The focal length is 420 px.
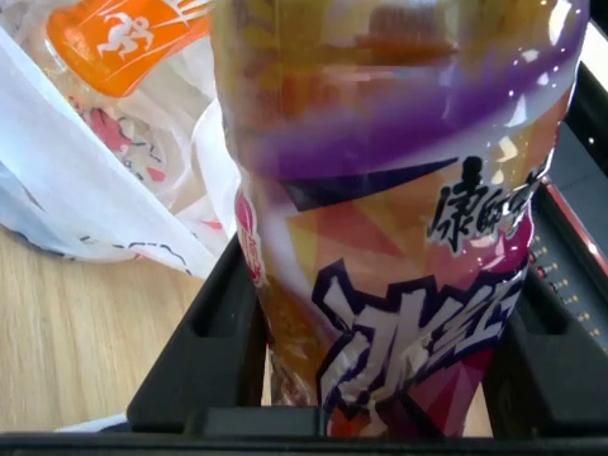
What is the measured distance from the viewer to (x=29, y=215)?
207 mm

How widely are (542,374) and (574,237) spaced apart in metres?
2.093

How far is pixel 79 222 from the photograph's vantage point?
0.217m

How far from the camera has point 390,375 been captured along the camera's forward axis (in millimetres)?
78

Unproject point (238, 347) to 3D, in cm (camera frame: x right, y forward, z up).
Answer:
(-1.2, 7.7, -2.2)

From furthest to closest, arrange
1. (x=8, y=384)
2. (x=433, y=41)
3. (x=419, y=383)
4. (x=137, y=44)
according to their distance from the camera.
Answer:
(x=137, y=44), (x=8, y=384), (x=419, y=383), (x=433, y=41)

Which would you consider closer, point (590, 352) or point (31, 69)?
point (590, 352)

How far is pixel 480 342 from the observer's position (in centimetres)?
7.8

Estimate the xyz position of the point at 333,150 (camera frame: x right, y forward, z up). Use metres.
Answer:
(0.004, 0.059, 0.011)

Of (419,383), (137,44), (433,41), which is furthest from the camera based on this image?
(137,44)

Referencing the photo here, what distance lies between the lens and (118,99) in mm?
329

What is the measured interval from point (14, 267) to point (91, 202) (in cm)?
4.5

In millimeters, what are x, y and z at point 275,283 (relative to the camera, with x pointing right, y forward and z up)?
(-5, 76, -10)

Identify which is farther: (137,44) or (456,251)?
(137,44)

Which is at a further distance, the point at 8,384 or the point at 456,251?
the point at 8,384

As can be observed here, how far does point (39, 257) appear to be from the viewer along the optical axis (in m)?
0.218

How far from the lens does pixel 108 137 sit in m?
0.317

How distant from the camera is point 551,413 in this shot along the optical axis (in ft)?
0.199

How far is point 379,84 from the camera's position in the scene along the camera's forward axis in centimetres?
5.4

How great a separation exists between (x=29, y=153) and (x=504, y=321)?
8.32 inches

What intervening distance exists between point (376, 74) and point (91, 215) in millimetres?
202

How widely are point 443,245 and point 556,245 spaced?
6.698ft

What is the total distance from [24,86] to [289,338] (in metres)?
0.188
